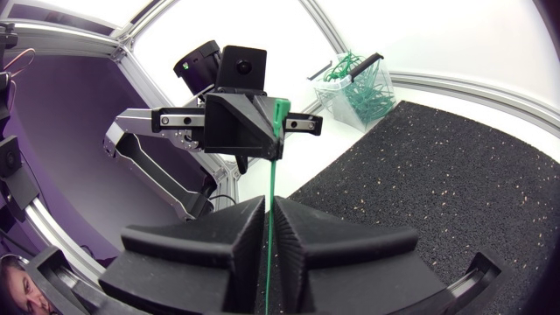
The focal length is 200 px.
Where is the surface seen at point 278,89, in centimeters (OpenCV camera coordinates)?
(2.8, -23.6, 78.7)

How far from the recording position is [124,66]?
0.589m

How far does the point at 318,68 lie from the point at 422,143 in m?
0.575

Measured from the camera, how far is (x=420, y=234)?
8.37 inches

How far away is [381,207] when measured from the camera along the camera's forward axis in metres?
0.299

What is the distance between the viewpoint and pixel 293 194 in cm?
48.9

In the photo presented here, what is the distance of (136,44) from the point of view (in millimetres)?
596

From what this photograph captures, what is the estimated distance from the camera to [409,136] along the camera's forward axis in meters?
0.367

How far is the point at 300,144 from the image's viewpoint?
0.696m

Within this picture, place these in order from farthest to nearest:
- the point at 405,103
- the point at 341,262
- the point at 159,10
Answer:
the point at 159,10 → the point at 405,103 → the point at 341,262

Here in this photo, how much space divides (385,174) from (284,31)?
66.3 cm

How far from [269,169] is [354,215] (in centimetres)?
41.8

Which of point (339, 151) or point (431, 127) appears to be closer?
point (431, 127)

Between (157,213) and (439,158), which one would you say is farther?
(157,213)

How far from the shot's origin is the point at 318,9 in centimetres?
66.0

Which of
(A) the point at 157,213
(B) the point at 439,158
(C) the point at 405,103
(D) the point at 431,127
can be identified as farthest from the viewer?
(A) the point at 157,213

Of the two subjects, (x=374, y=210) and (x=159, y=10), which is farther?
(x=159, y=10)

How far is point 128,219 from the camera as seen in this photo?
3.760 ft

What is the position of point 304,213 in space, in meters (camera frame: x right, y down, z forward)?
(0.012, 0.024, 0.068)

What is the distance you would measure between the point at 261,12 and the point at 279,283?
0.871 m

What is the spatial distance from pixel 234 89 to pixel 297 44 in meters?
0.678

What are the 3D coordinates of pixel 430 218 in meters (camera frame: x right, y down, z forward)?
(0.242, 0.108, 0.217)

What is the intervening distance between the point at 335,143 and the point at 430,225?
0.382 meters
